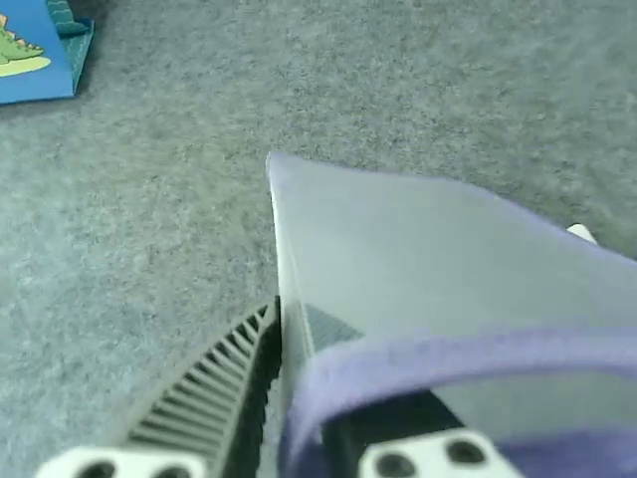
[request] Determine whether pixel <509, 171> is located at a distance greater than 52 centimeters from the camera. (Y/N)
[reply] N
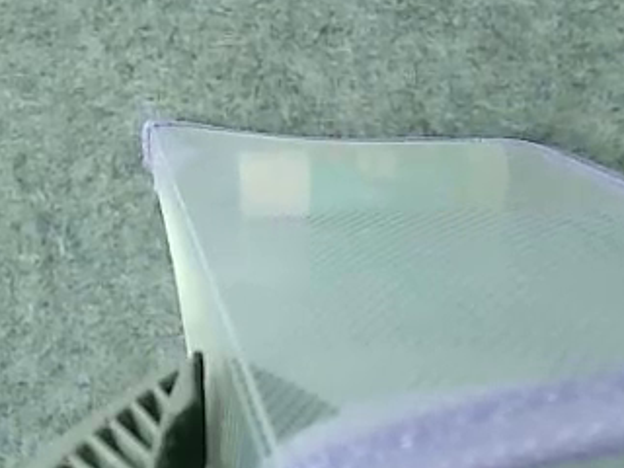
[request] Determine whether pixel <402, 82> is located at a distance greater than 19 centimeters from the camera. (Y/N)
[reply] Y
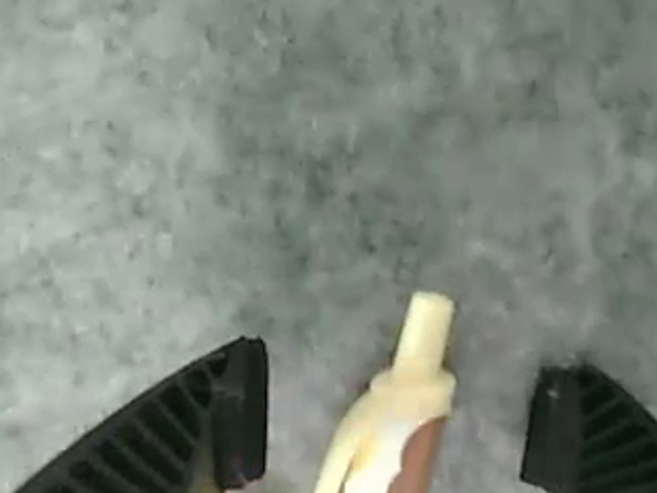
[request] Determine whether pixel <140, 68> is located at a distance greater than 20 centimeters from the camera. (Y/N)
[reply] N
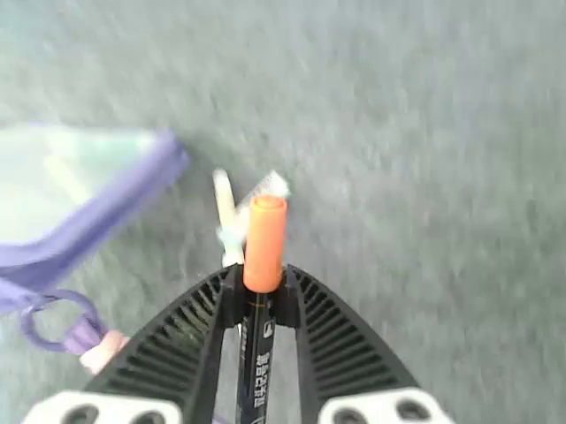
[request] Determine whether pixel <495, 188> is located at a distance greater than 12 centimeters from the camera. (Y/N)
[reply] Y
